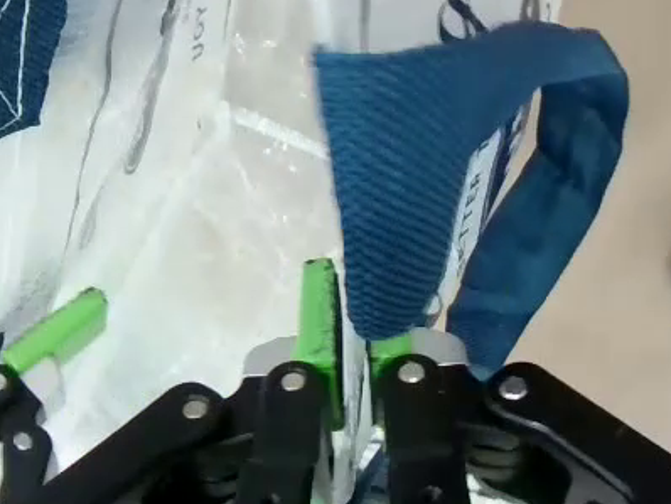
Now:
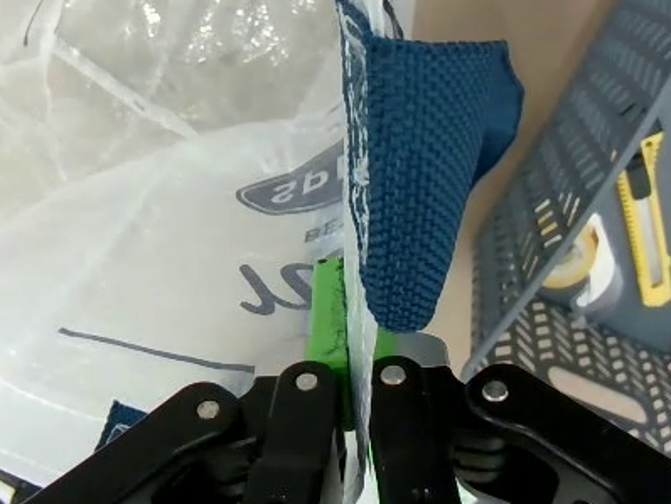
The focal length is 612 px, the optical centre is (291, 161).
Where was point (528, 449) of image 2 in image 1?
on the gripper
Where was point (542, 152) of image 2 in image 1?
out of view
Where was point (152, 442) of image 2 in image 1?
on the gripper
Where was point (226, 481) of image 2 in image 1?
on the gripper
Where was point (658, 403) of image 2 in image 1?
out of view
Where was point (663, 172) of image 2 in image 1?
out of view
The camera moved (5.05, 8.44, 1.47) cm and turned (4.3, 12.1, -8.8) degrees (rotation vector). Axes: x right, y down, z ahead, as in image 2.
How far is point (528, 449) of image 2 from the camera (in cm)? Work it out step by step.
In image 1: it moves with the camera, so can't triangulate
Estimated depth ≈ 9.1 cm
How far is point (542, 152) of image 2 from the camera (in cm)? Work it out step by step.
In image 1: out of view, so can't triangulate
Estimated depth ≈ 33.2 cm
